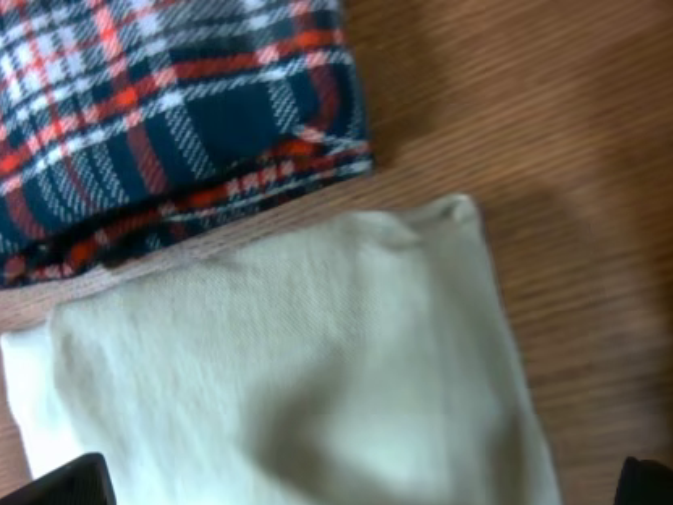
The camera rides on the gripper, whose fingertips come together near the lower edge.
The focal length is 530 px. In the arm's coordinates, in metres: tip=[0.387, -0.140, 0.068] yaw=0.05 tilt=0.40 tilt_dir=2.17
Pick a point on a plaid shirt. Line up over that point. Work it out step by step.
Plaid shirt: pixel (107, 123)
Where the gripper would land: (422, 393)
Offset right in the image ≈ -0.077 m
Offset up in the image ≈ 0.074 m
Image right, in the arm's axes = (cos(yaw), sin(yaw)) = (cos(0.05), sin(0.05)) = (0.999, 0.050)
Image up, in the arm's axes = (-sin(yaw), cos(yaw)) = (-0.050, 0.999)
Move = offset right * image right + offset up * image up = -0.077 * (0.999, 0.050) + 0.074 * (-0.050, 0.999) = (-0.081, 0.070) m
Goal = tip + move = (0.387, -0.140) + (-0.081, 0.070) = (0.306, -0.070) m
Distance to move = sqrt((-0.081)^2 + 0.070^2) = 0.107 m
Lined up before moving (within 0.02 m)? 0.107 >= 0.02, so no
